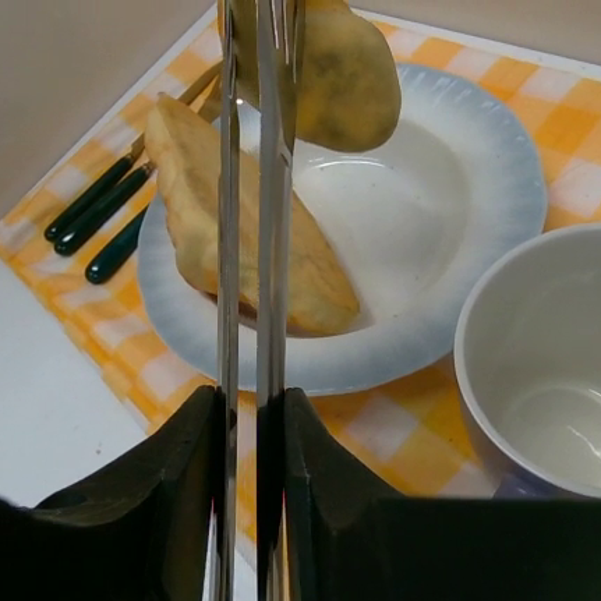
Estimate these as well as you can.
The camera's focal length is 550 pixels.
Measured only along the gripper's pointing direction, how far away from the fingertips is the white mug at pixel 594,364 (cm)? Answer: Approx. 4.2 centimeters.
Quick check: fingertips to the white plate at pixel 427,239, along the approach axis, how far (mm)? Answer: I'd say 136 millimeters.
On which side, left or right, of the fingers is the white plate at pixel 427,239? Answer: Pretty sure it's right.
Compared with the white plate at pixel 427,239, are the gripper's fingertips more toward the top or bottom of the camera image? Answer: The gripper's fingertips are closer to the bottom edge than the white plate at pixel 427,239.
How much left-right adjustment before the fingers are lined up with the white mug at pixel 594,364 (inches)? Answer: Should be 5.0 inches to the right.
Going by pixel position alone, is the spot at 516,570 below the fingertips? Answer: Yes.
